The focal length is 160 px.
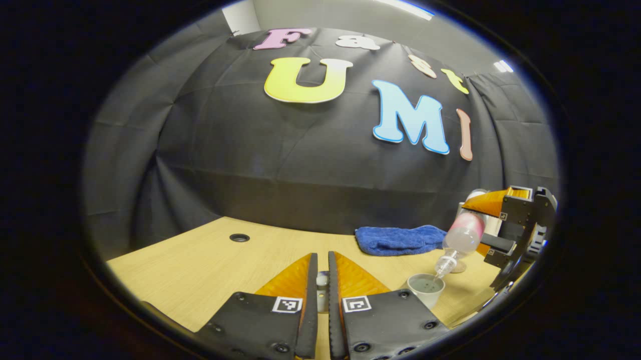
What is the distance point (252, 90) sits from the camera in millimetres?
474

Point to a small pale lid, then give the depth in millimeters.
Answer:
[322, 281], 86 millimeters

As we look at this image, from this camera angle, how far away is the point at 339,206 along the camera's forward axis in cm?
52.5

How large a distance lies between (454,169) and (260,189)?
0.809 meters

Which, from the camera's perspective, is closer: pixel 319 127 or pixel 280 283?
pixel 280 283

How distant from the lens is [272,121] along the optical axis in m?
0.492

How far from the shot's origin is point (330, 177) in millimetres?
515

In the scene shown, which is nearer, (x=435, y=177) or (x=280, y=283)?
(x=280, y=283)

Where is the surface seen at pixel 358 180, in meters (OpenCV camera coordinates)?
(0.128, -0.014, 0.519)

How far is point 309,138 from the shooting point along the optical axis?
50.7cm

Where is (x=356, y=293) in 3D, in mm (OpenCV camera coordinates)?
(21, 71, 69)

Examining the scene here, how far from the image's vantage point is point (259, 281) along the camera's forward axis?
20.8cm

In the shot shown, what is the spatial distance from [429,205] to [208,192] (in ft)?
2.850

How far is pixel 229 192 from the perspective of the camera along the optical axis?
19.85 inches

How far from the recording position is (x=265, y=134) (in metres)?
0.494

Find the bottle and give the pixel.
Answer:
(461, 240)

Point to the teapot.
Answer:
(426, 288)

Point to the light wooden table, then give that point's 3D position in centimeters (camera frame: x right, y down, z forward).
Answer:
(200, 270), at (-20.9, 17.2, 18.1)

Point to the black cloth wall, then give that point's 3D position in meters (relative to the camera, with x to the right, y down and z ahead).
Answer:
(250,150), at (-0.233, -0.129, 0.492)

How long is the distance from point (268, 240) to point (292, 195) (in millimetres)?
183

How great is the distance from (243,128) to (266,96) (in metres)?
0.163

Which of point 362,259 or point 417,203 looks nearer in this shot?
point 362,259
